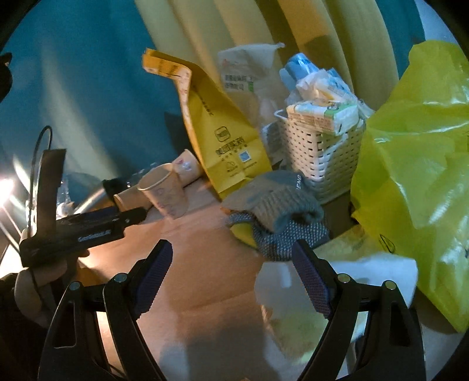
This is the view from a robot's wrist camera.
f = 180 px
Of the white basket and the yellow paper bag at (228, 148), the one in front from the camera's view is the white basket.
